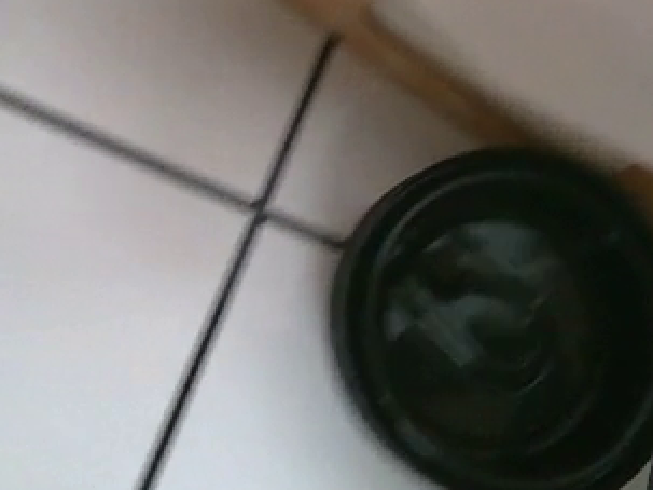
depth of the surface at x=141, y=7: 24.7 cm.
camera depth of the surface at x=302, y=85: 25.4 cm.
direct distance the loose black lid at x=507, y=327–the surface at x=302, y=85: 9.0 cm.
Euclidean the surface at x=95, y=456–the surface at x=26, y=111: 9.7 cm.
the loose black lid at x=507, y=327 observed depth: 23.9 cm.
